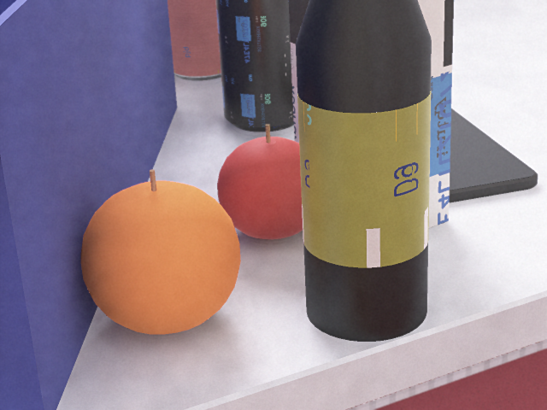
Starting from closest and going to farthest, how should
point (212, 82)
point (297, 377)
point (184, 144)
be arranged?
point (297, 377) < point (184, 144) < point (212, 82)

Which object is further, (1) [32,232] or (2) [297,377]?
(2) [297,377]

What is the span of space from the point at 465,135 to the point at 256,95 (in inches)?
5.76

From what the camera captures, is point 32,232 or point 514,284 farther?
point 514,284

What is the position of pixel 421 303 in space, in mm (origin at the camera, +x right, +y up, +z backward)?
(71, -47, -504)

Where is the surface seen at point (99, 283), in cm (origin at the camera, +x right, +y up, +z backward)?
(-8.0, -3.6, -48.3)

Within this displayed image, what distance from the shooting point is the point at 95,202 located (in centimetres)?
53.9

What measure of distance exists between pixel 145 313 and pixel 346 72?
0.471 ft

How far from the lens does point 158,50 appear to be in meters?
0.73

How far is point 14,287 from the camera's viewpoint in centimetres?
41.7

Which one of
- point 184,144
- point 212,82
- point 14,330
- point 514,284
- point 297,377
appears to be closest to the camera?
point 14,330

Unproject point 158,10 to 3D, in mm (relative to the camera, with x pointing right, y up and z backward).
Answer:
(-80, 136, -734)

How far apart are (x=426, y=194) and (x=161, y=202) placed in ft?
0.40

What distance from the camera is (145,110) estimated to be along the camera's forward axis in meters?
0.68

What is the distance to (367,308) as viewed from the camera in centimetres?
48.9

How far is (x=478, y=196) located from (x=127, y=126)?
21.4 centimetres

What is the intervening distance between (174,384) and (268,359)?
0.05 meters

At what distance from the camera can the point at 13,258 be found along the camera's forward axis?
0.41 metres

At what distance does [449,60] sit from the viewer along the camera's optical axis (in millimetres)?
565

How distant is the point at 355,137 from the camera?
45.3 cm

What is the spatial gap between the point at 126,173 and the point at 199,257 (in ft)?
0.51

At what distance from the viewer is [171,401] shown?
1.515ft
